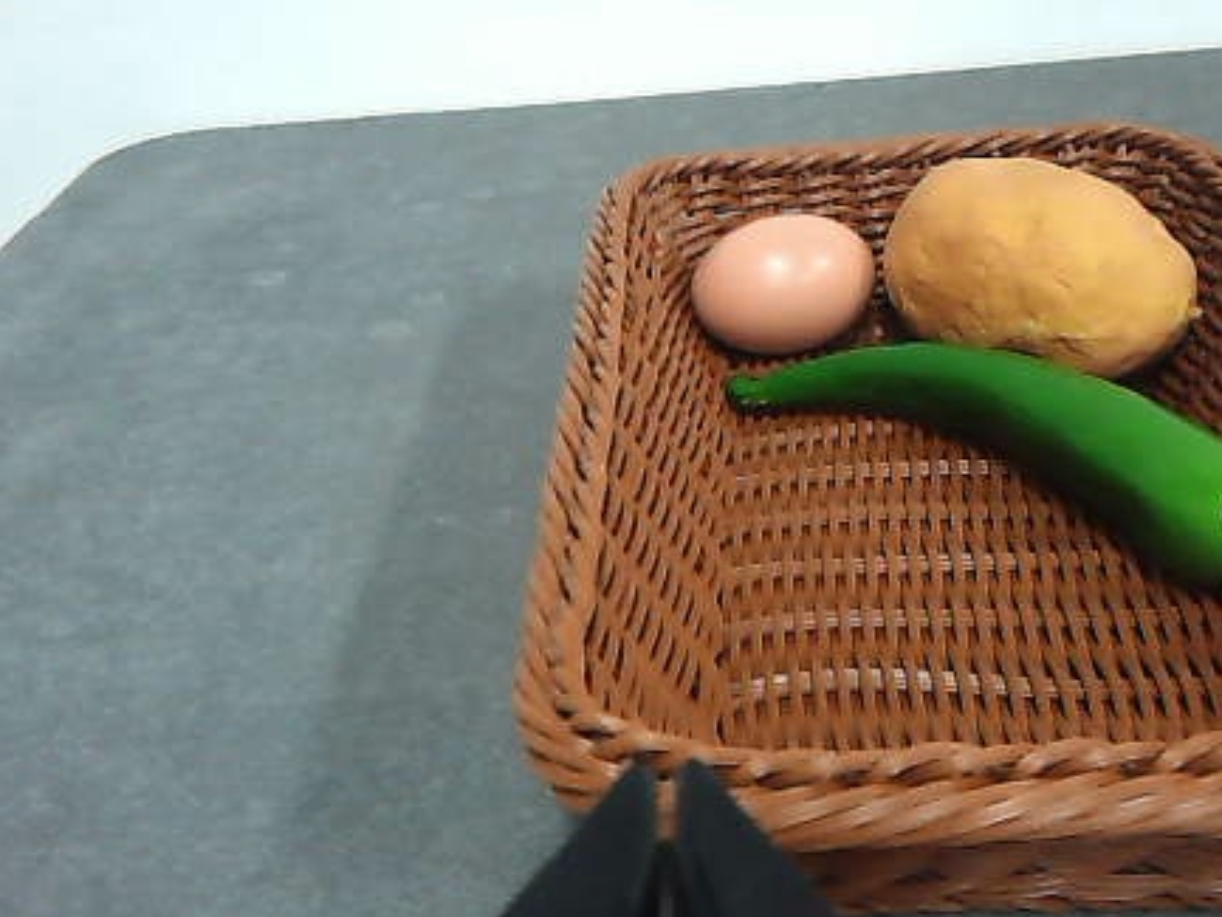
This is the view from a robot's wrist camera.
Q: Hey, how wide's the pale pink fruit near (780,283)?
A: 0.056 metres.
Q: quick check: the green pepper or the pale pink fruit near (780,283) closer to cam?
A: The green pepper.
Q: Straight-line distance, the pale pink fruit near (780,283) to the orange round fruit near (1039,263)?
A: 0.078 metres.
